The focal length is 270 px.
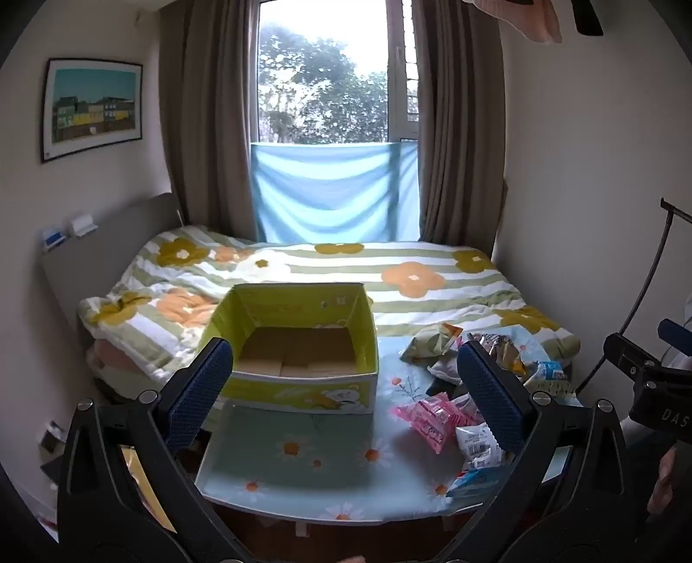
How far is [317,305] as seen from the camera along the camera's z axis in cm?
60.1

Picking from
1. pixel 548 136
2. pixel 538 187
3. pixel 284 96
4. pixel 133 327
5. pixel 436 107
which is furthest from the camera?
pixel 284 96

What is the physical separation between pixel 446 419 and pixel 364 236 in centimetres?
144.1

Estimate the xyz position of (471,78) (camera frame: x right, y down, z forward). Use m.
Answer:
(0.771, -1.137, 1.196)

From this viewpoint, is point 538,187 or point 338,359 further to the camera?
point 538,187

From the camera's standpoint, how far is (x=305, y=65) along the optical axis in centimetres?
146.1

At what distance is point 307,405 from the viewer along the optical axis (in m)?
0.391

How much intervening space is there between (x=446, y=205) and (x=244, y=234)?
4.279 feet

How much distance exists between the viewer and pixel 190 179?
1.486m

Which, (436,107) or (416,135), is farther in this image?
(416,135)

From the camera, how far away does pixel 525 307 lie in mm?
908

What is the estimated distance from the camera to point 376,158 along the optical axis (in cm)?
153.7

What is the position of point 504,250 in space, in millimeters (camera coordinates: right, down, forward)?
(961, -87, 1404)

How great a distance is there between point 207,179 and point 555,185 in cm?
199.8

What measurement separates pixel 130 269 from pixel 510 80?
2.327 meters

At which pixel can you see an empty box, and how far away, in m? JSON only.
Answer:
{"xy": [299, 347], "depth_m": 0.570}

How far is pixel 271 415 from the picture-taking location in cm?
40.4

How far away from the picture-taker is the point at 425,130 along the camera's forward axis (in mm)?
1361

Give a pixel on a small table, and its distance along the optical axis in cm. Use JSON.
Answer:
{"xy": [303, 468], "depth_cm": 31.5}
